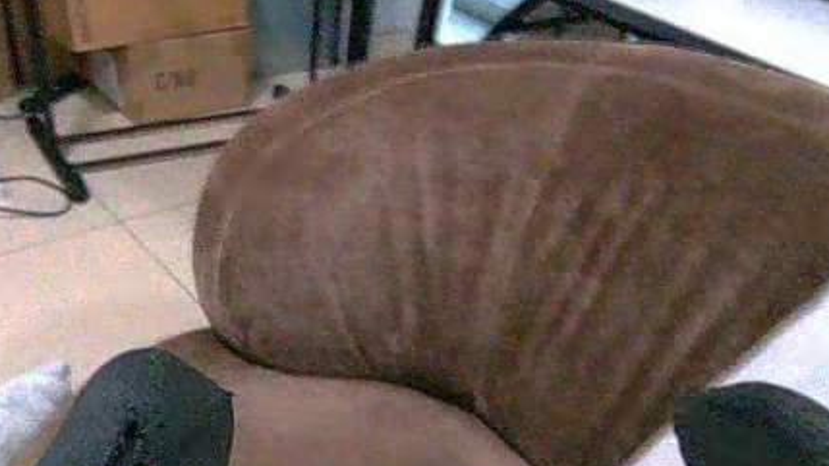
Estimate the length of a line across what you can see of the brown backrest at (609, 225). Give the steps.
Real size ≈ 38.5 cm
Edge pixels: (521, 454), (678, 50)
Size in the image = sqrt((678 - 521)^2 + (454 - 50)^2) = 433 px
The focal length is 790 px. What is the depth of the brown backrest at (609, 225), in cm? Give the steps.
Distance = focal length * real size / size in the image = 790 * 38.5 / 433 = 70.2 cm
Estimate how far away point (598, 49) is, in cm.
70.4
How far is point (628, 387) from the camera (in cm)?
62.9
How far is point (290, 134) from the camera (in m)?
0.706
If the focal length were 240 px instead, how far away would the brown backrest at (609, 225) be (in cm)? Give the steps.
Distance = focal length * real size / size in the image = 240 * 38.5 / 433 = 21.3 cm
